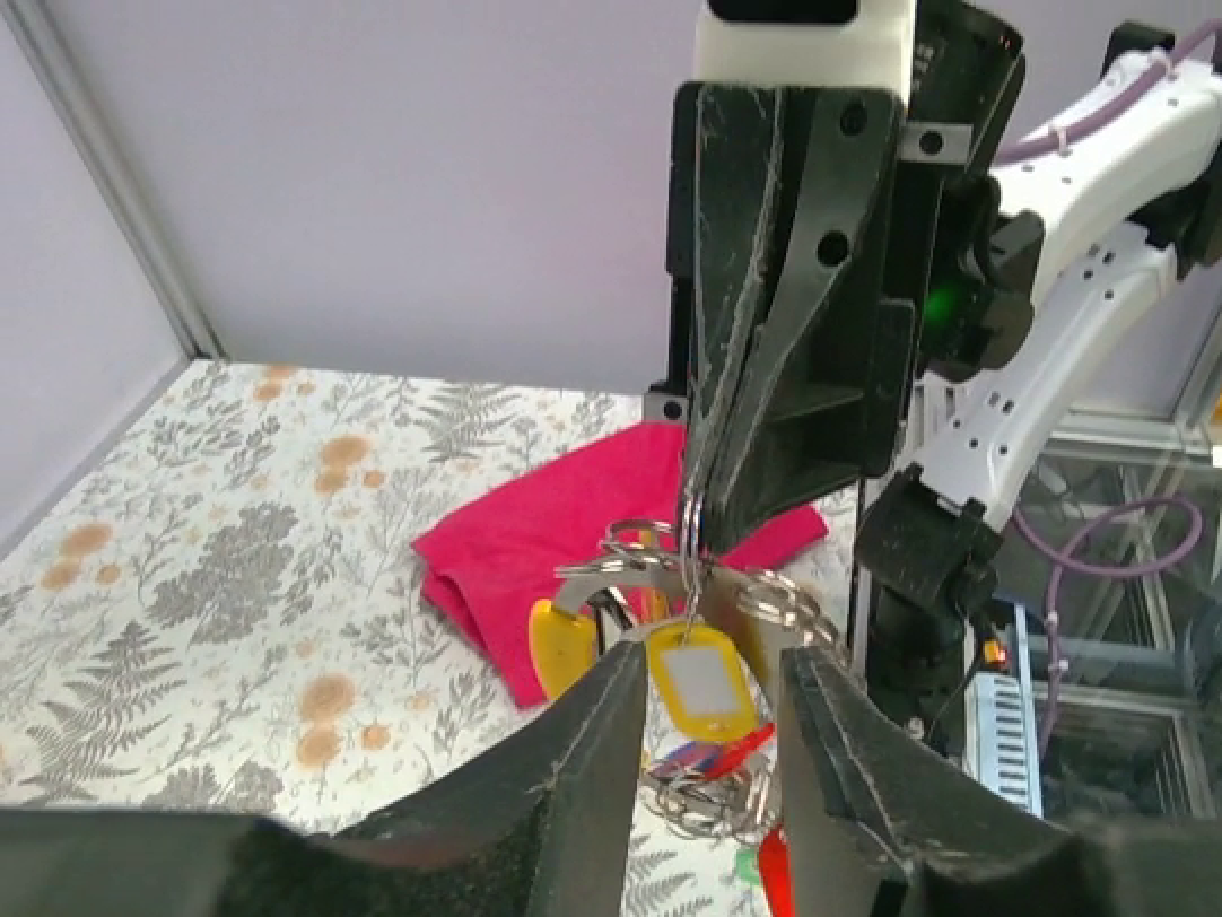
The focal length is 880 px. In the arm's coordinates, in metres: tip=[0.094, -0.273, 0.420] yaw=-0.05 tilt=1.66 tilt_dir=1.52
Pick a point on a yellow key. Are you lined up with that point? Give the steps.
Yellow key: pixel (694, 665)
Going straight down, the gripper lands: below the image
Gap right in the image ≈ -0.003 m
Gap up in the image ≈ 0.027 m
Image right, in the arm's axes = (cos(yaw), sin(yaw)) = (cos(-0.05), sin(-0.05)) = (0.999, -0.050)
Image up, in the arm's axes = (-sin(yaw), cos(yaw)) = (0.050, 0.999)
Move = gap right × image right + gap up × image up = -0.003 × (0.999, -0.050) + 0.027 × (0.050, 0.999) = (-0.002, 0.027) m
Target = tip + move = (0.094, -0.273) + (-0.002, 0.027) = (0.092, -0.246) m
Distance to move = √((-0.002)² + 0.027²) = 0.027 m
Lined up (within 0.02 m)? 0.027 ≥ 0.02, so no
